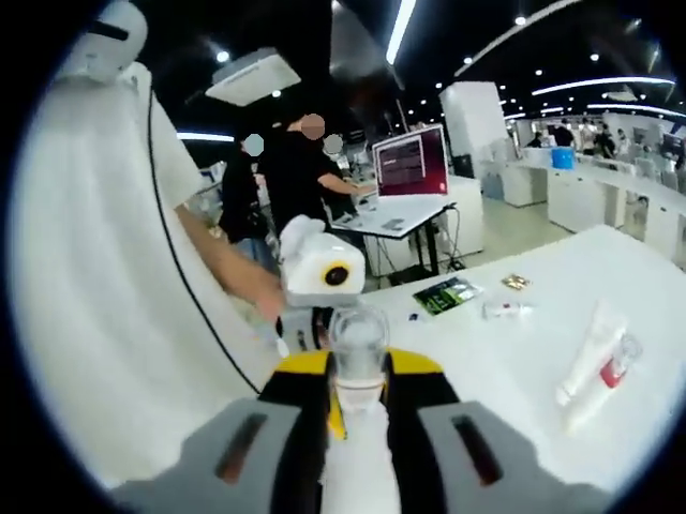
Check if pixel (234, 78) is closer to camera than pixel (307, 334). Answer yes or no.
no
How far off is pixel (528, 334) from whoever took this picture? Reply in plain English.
Its depth is about 0.33m.
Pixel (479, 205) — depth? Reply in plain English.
Approximately 1.92m.
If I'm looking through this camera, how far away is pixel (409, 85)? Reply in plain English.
The camera is 3.80m from pixel (409, 85).
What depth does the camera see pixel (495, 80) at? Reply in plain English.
Roughly 3.20m.
